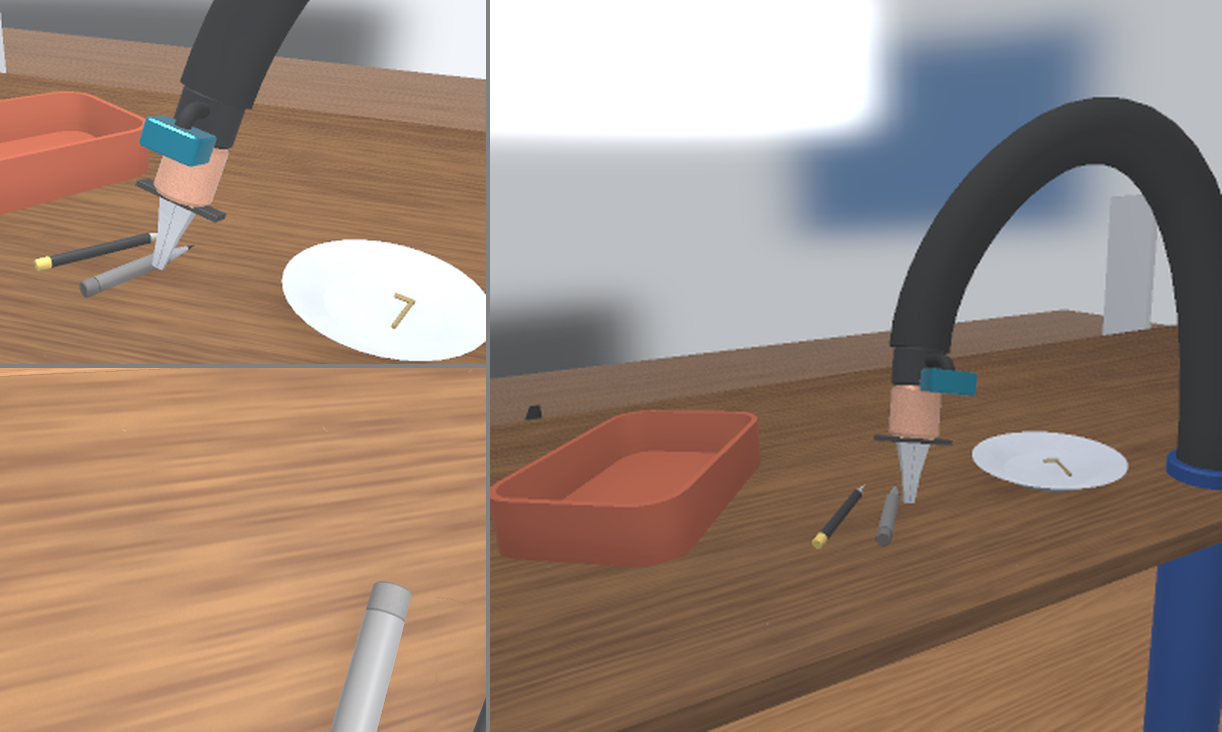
The actual distance between the point at x=165, y=665 and the point at x=457, y=706 is close to 12.0 cm.
The actual distance between the point at x=474, y=729 and the point at x=97, y=527 is close to 17.1 cm.
The actual distance between the point at x=259, y=558 and the point at x=394, y=591 is close to 5.5 cm.
Along the camera's viewing axis, the point at x=394, y=591 is 13.8 cm out.
The point at x=97, y=527 has a depth from the camera of 14.7 cm.
